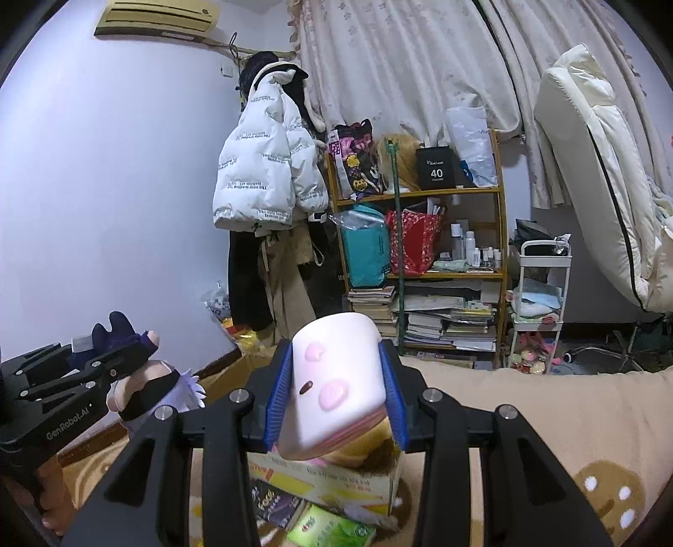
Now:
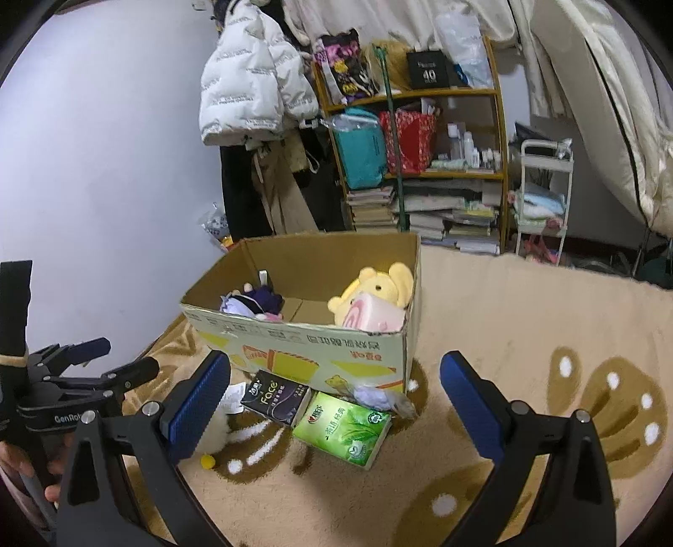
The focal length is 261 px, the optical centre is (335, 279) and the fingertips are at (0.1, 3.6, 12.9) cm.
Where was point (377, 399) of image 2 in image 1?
[364, 516]
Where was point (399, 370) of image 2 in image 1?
[386, 498]
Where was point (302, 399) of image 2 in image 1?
[296, 509]
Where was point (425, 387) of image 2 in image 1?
[409, 503]
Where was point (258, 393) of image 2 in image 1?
[256, 498]
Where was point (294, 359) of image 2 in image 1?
[291, 479]
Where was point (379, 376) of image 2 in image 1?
[367, 499]
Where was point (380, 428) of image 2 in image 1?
[366, 539]
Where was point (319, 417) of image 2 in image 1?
[311, 527]
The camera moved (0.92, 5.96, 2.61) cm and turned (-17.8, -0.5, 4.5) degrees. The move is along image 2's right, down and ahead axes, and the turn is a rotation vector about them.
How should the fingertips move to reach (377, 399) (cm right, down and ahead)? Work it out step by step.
Match in image 1: (364, 516)
Lens distortion: too large to triangulate
Depth by eye ≈ 21.1 cm
Right of the camera ≈ 3.7 cm
Down from the camera ≈ 10.7 cm
From the fingertips = (right, down, depth) − fingertips = (3.7, 10.7, 21.1) − (0.1, 3.6, 12.9) = (3.6, 7.1, 8.2) cm
Between the fingers? no
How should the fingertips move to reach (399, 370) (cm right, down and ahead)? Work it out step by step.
Match in image 1: (386, 498)
Lens distortion: too large to triangulate
Depth by eye ≈ 19.5 cm
Right of the camera ≈ 5.1 cm
Down from the camera ≈ 7.2 cm
From the fingertips = (right, down, depth) − fingertips = (5.1, 7.2, 19.5) − (0.1, 3.6, 12.9) = (5.0, 3.6, 6.6) cm
Between the fingers? no
